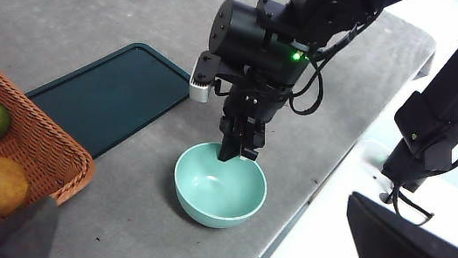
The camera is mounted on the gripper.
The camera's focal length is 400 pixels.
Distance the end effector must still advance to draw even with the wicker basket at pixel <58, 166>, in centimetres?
34.5

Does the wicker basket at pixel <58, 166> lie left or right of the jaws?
left

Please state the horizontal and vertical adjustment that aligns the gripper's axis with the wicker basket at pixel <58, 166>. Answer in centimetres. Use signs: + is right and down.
-18.6, 17.5

